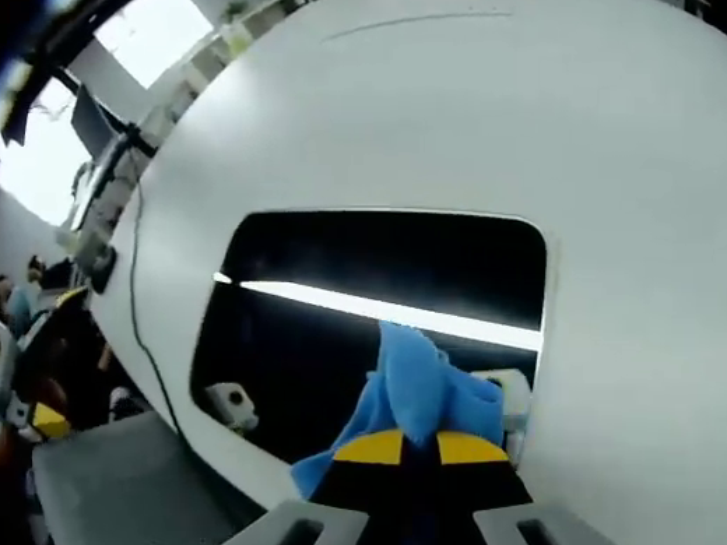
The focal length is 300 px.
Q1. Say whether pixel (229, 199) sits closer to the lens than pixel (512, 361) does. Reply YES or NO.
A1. NO

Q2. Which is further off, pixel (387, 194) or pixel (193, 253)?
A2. Pixel (193, 253)

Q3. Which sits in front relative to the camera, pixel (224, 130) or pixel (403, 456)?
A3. Pixel (403, 456)

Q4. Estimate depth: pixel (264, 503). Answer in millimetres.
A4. 140 millimetres

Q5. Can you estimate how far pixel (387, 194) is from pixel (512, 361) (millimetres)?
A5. 125 millimetres

